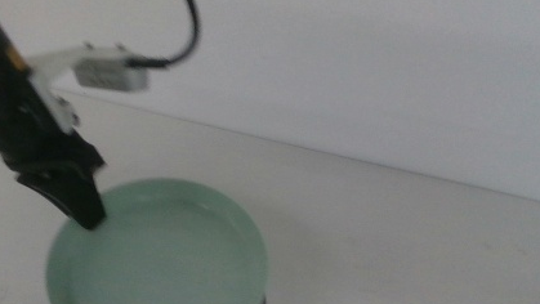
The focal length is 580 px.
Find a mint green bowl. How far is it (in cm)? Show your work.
Location: (157, 276)
Endpoints: (46, 279), (265, 268)
Size in pixels = sqrt((265 - 46)^2 + (279 - 268)^2) = 219 px
Actual size: about 18.6 cm
Depth = focal length * actual size / size in pixels = 580 * 18.6 / 219 = 49.3 cm
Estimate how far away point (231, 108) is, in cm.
74.2
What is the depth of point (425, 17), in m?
0.561
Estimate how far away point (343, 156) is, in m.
0.689
